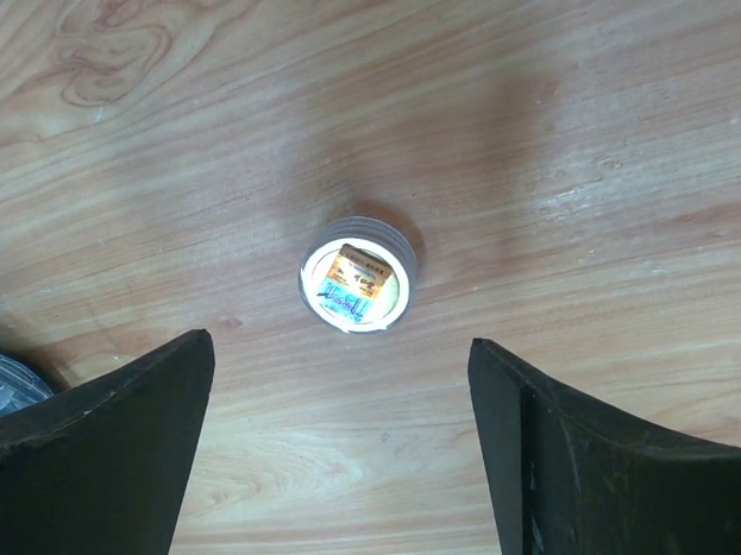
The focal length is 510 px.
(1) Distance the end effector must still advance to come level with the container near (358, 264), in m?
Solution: 0.029
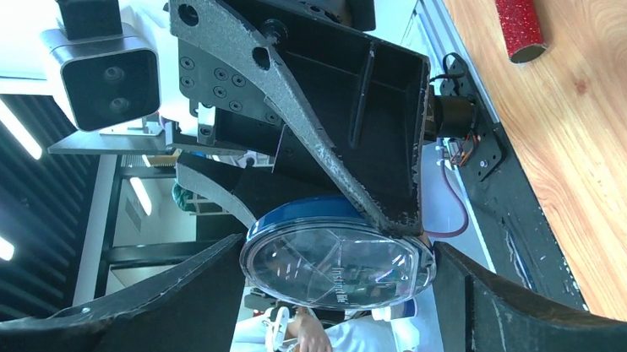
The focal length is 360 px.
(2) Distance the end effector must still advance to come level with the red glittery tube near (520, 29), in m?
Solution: 0.333
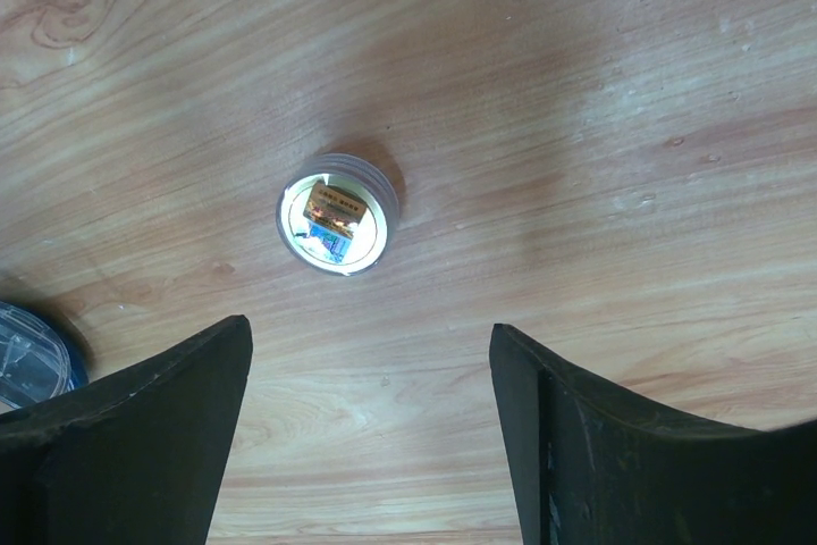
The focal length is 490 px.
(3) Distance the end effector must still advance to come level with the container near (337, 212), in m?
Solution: 0.032
